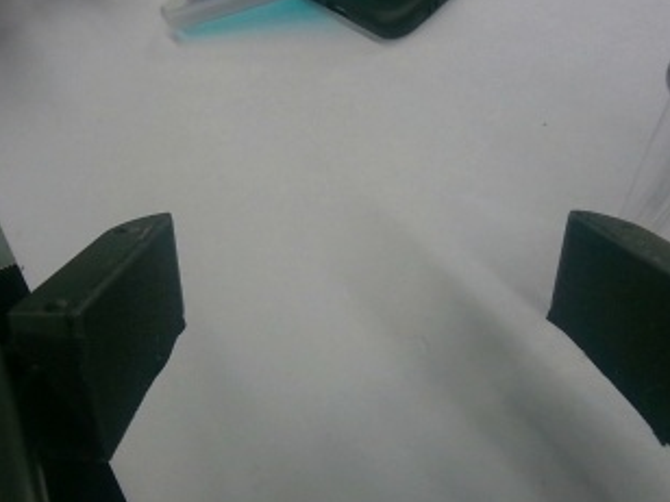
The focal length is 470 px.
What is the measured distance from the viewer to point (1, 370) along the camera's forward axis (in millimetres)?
62

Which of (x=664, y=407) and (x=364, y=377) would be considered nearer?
(x=664, y=407)

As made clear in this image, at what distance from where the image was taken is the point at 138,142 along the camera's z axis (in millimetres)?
224

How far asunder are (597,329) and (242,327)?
112mm

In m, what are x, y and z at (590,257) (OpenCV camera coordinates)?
(0.047, 0.001, 0.087)

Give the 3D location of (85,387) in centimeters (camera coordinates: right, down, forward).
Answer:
(-3.6, 2.0, 6.8)

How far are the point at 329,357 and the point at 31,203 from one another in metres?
0.17

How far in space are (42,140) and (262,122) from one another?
0.428ft

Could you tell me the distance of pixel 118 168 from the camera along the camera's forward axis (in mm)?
220

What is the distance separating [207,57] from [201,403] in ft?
0.56

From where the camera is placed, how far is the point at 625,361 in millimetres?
79

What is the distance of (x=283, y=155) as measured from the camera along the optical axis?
0.19 m

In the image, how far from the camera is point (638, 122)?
0.501ft

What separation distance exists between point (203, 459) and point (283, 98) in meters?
0.15

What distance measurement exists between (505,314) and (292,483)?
79 millimetres

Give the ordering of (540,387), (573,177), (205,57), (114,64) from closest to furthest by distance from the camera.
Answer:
(540,387)
(573,177)
(205,57)
(114,64)

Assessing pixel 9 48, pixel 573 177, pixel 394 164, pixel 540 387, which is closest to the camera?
pixel 540 387

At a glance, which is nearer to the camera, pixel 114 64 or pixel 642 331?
pixel 642 331

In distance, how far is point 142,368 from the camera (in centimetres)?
8.4

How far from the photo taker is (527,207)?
0.15 metres

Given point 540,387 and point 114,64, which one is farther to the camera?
point 114,64

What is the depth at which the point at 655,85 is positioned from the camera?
0.16 metres

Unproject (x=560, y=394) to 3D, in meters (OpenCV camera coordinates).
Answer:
(0.060, 0.038, 0.126)
